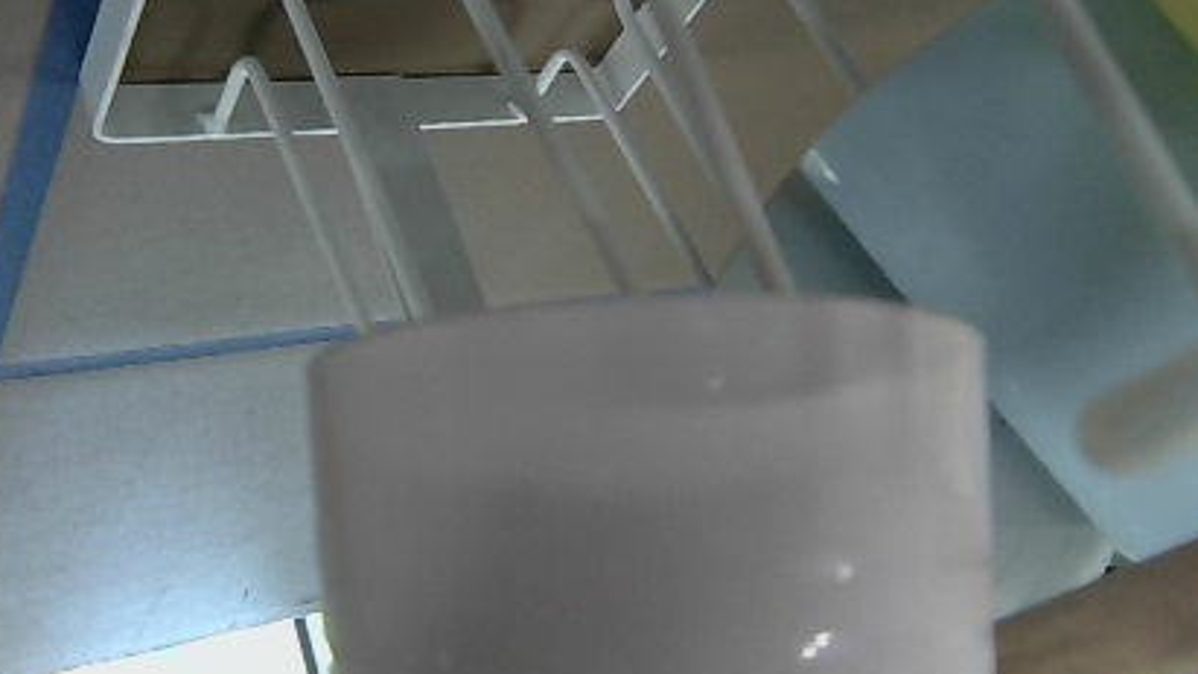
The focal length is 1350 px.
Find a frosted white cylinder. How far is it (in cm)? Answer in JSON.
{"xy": [651, 549], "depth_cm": 10.0}
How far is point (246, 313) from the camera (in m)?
0.41
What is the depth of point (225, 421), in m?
0.48
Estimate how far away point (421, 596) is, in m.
0.11
